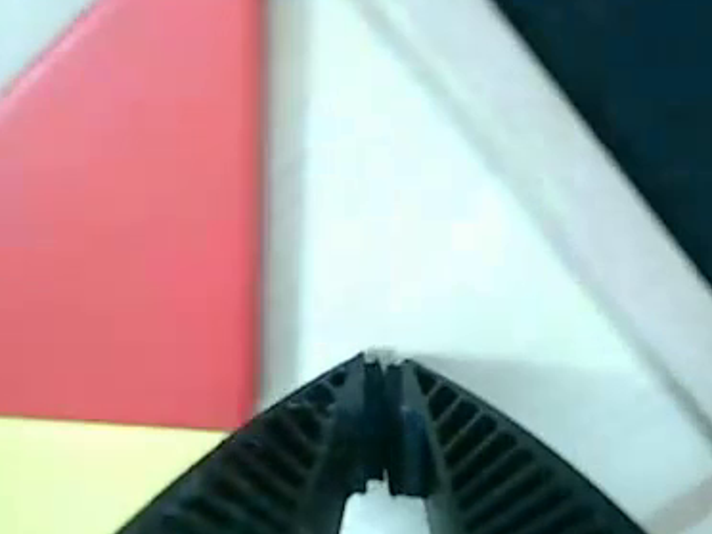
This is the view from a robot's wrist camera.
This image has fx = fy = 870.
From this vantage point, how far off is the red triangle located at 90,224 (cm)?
Roughly 12.0 cm.
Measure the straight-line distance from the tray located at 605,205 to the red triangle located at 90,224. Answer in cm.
Looks like 7.0 cm.
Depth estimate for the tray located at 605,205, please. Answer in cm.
Roughly 11.8 cm from the viewpoint.
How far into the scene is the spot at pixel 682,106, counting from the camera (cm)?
Somewhere near 11.4 cm.
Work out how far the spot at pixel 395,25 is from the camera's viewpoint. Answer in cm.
Maybe 11.2 cm.
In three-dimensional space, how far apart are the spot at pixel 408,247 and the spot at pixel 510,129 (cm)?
I get 2.2 cm.
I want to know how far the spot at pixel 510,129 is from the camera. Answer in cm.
The camera is 11.5 cm from the spot at pixel 510,129.
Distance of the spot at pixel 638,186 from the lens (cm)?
Maybe 11.8 cm.
